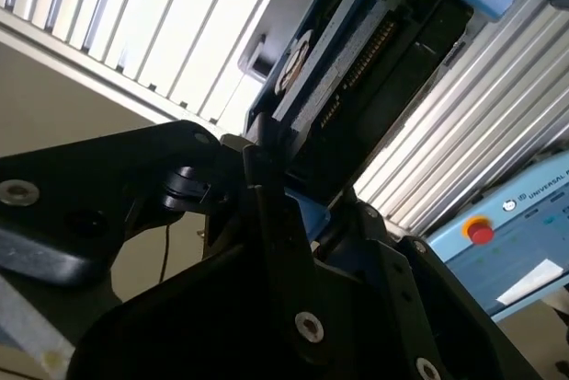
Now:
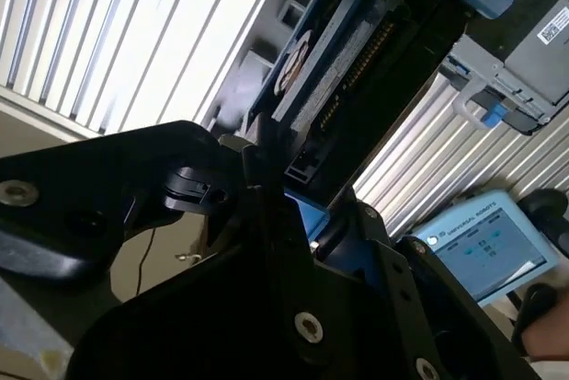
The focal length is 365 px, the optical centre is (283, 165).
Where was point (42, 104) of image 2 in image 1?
[49, 32]
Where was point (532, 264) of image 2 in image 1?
out of view
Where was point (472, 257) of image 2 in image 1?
[553, 227]
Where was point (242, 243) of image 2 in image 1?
on the gripper
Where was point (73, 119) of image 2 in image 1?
[85, 52]
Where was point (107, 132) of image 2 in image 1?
[125, 71]
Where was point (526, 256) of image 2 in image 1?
out of view
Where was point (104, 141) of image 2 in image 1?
on the gripper
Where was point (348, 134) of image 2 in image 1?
moved
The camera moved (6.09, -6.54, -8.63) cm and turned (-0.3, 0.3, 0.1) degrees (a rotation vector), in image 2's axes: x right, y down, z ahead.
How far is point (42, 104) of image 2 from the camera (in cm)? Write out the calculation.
Same point in image 1: (49, 32)
Lens distortion: small
Without the rotation = (49, 32) rotated by (0.3, -0.3, -0.1) degrees = (46, 30)
Disparity in y = 30 - 104 = -74 px
Pixels from centre = 30 - 165 = -135 px
Depth = (focal length * move down - pixels from centre * move ahead) / disparity = (365 * (-6.54) - (-135) * (-8.63)) / (-74) = (-2387.1 - 1165.05) / (-74) = -3552.15 / (-74) = 48.0 cm
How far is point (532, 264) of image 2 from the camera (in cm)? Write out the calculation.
Same point in image 1: out of view, so can't triangulate
Depth by eye ~ 58.8 cm
